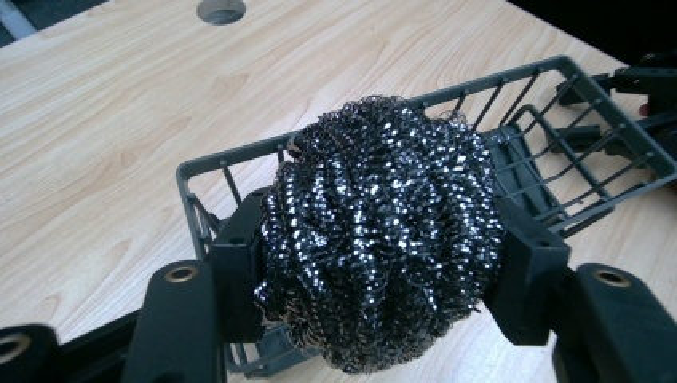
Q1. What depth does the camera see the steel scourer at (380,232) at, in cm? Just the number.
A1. 6.8

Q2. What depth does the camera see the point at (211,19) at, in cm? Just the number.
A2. 35.1

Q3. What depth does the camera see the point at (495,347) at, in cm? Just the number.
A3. 22.6

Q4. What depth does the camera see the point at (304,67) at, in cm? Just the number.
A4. 32.9

